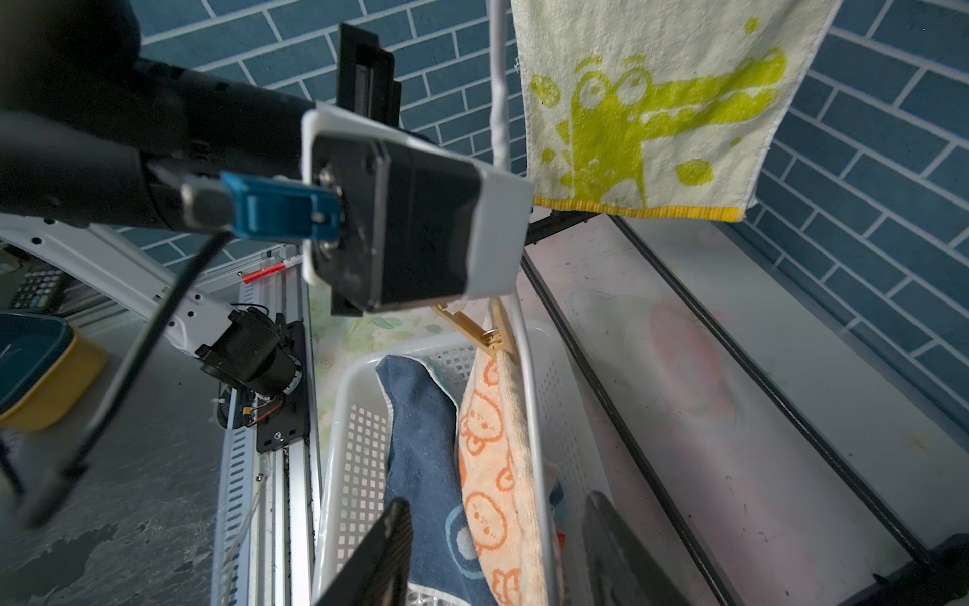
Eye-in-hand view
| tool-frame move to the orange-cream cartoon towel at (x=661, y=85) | Right 14.9 centimetres, up 12.3 centimetres, forward 29.1 centimetres |
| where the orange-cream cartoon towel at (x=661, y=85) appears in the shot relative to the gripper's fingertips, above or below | Above |
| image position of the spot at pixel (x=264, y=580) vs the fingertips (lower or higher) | Lower |
